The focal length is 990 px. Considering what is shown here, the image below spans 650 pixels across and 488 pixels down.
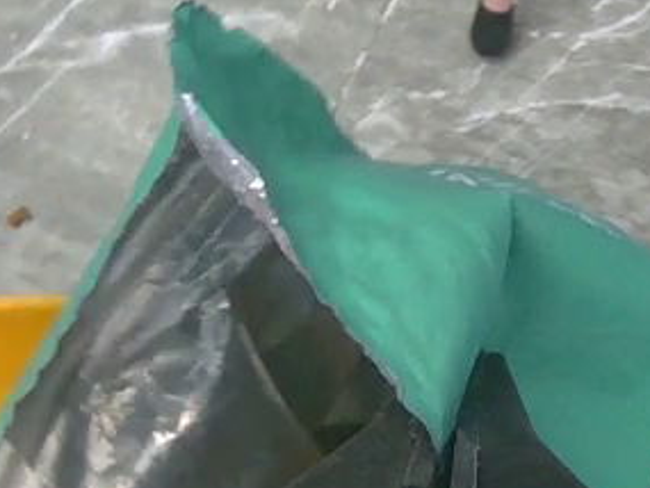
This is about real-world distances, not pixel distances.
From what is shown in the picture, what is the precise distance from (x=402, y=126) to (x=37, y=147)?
17.5cm

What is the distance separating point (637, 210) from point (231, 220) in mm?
342

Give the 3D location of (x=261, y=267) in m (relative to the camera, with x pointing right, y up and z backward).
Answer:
(-0.009, -0.003, -0.148)

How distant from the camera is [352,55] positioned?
485 millimetres

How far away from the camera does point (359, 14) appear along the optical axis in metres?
0.488

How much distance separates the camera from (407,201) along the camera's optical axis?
0.466 ft

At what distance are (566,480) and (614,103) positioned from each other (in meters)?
0.401

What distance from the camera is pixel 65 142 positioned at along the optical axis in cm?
50.1

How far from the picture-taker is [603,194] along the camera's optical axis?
0.457 meters

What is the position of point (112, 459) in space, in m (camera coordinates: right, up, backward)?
(-0.030, -0.031, -0.149)

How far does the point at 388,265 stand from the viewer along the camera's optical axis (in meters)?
0.130

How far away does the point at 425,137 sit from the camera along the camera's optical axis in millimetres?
474

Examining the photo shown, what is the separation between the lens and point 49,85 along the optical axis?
50.6 cm

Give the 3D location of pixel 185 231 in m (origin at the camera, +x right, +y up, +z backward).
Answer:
(-0.020, 0.002, -0.156)

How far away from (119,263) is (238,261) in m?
0.021

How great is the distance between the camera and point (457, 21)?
48.0 centimetres
